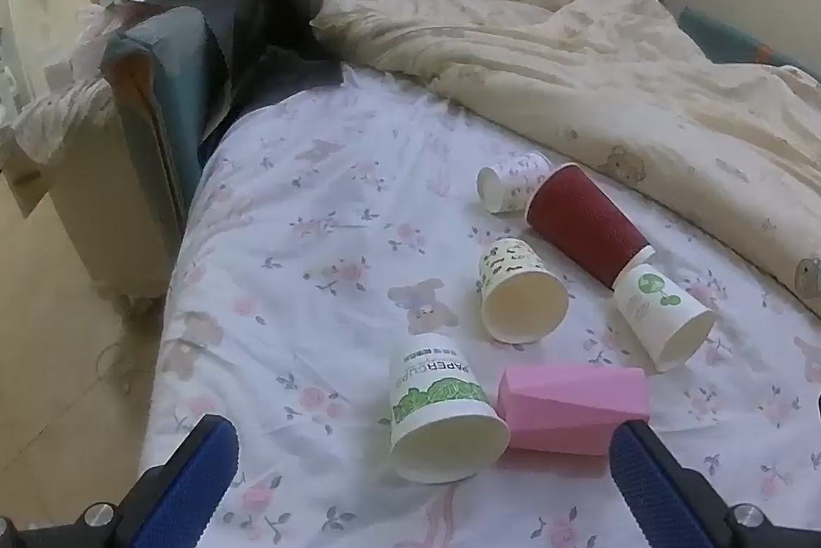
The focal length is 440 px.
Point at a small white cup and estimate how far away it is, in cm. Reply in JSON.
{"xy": [513, 180], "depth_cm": 44.9}
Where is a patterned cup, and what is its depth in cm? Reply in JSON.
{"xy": [520, 291], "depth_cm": 32.3}
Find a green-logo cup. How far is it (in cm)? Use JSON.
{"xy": [663, 312], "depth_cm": 31.9}
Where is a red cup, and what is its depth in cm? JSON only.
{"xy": [588, 226], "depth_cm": 40.5}
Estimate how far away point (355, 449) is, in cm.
27.8
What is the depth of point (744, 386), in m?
0.324
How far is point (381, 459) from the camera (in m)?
0.274
